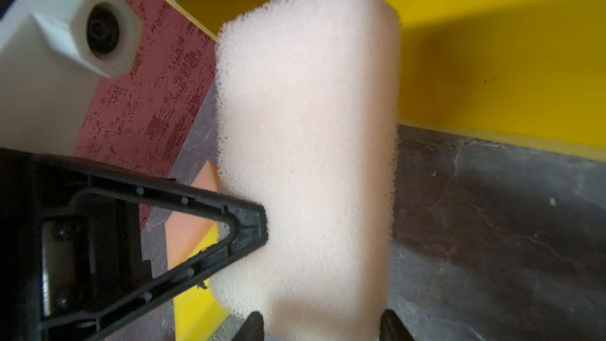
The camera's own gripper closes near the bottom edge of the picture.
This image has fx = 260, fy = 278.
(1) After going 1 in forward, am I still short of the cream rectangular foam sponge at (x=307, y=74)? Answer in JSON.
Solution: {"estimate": true}
